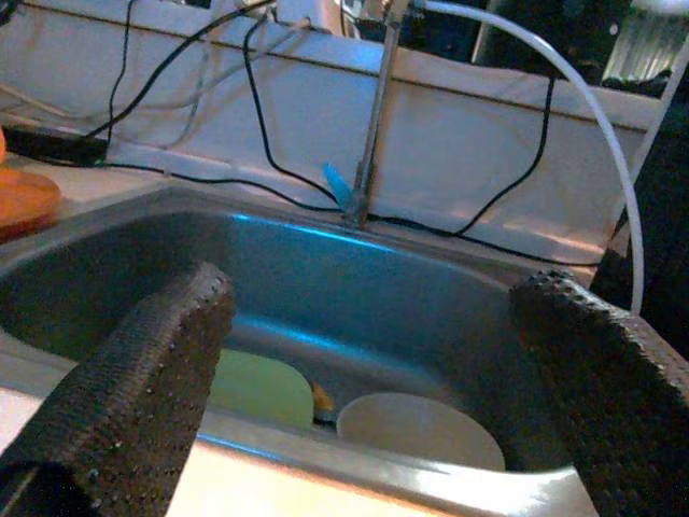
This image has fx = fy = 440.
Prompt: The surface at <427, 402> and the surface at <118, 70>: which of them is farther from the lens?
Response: Looks like the surface at <118, 70>.

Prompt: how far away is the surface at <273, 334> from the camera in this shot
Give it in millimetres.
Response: 595 millimeters from the camera.

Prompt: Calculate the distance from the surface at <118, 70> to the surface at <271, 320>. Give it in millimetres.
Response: I get 417 millimeters.

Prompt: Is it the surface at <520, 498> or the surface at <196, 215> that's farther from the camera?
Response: It's the surface at <196, 215>.

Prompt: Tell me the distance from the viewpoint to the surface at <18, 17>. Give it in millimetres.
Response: The surface at <18, 17> sits about 625 millimeters away.

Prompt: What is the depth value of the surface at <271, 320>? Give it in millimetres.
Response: Depth: 600 millimeters.

